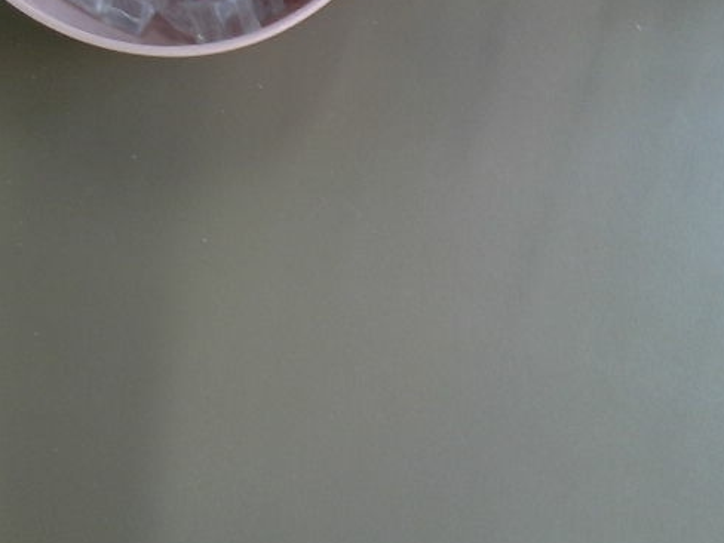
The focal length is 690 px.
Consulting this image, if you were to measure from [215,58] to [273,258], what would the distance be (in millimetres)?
113

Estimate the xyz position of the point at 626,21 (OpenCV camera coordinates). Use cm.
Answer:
(14.9, -14.1, 38.8)

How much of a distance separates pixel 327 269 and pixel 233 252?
5.3cm

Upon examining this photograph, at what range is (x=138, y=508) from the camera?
0.385 m

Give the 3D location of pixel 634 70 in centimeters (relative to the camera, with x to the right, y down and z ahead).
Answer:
(15.4, -11.4, 39.2)

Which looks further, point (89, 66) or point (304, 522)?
point (304, 522)

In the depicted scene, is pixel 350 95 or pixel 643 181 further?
pixel 643 181

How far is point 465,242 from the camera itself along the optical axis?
39.1cm

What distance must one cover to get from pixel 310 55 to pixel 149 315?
16.8cm

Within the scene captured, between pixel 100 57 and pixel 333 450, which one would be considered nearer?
pixel 100 57

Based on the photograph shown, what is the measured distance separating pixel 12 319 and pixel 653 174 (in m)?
0.368

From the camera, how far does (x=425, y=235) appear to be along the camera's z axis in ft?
1.273

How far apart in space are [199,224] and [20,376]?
128 mm

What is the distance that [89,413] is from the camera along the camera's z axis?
37.6 centimetres

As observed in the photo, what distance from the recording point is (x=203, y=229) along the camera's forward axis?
0.373 metres

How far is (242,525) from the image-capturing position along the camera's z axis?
393 millimetres

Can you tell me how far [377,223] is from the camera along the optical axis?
384 millimetres

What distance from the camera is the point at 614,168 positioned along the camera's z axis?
0.397 meters

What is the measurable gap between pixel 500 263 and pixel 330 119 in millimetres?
127

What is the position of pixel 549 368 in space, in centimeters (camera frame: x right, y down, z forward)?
(10.9, 5.6, 40.6)

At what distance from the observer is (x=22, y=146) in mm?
356
